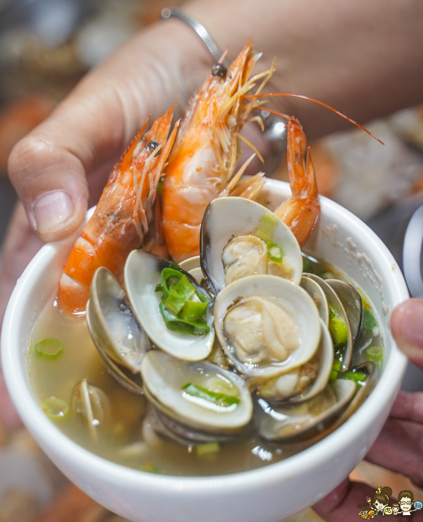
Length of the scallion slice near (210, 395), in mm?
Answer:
18 mm
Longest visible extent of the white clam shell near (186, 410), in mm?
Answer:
36 mm
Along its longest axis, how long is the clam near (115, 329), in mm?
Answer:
41 mm
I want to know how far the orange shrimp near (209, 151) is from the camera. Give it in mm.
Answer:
269 mm
